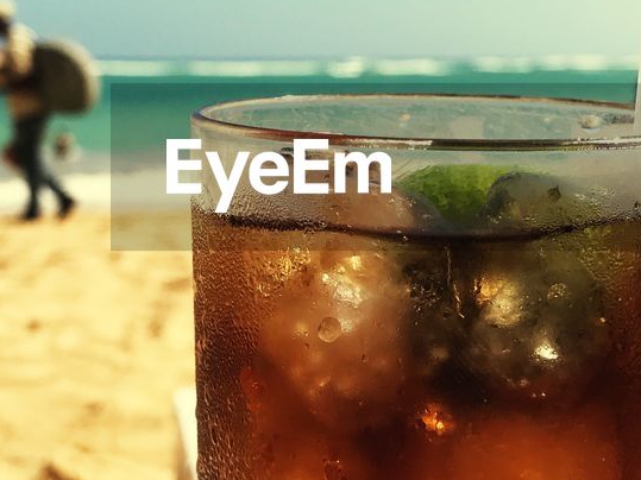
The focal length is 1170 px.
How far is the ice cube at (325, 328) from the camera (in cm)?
16.5
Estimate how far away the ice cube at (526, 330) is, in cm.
16.1
